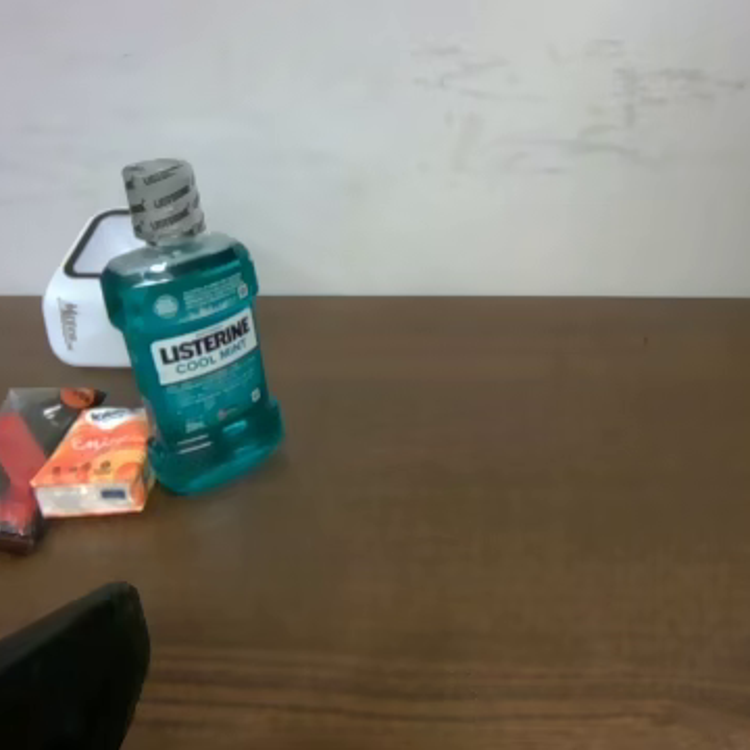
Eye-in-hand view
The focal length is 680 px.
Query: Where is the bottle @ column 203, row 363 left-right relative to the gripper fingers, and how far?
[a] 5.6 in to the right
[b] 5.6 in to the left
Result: [b] 5.6 in to the left
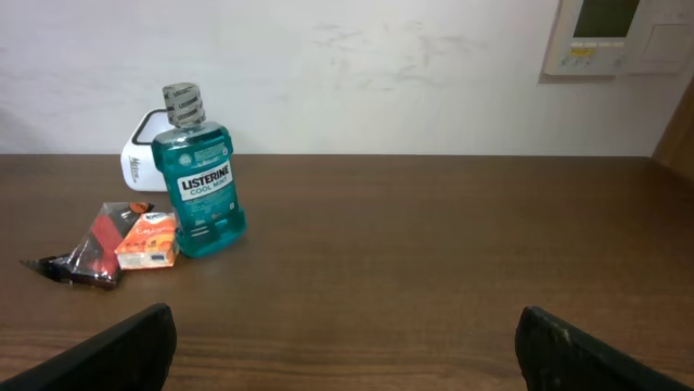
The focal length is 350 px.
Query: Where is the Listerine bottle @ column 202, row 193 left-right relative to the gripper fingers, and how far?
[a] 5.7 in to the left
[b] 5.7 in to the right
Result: [a] 5.7 in to the left
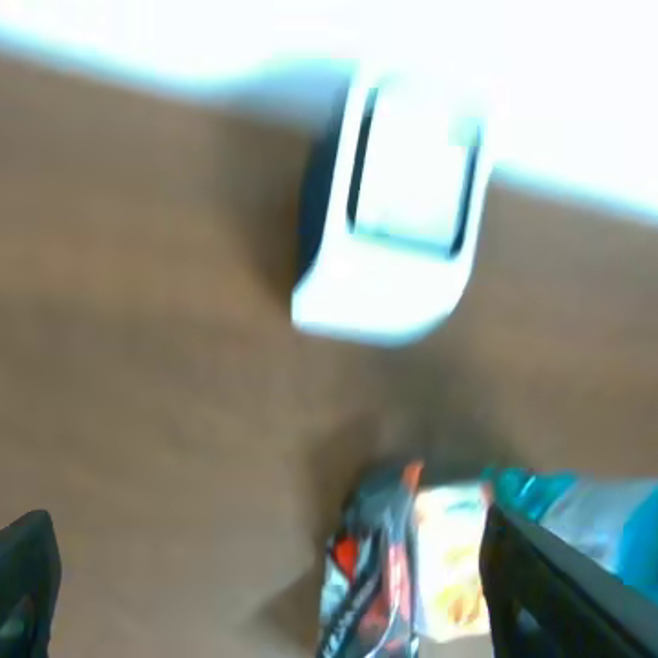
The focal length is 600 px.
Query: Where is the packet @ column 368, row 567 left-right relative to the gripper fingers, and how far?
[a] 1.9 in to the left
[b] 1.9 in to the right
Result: [b] 1.9 in to the right
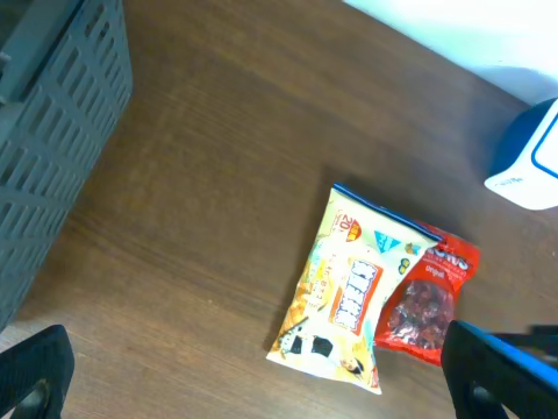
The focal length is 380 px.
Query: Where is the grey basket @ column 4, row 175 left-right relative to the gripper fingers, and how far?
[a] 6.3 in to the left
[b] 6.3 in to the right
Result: [a] 6.3 in to the left
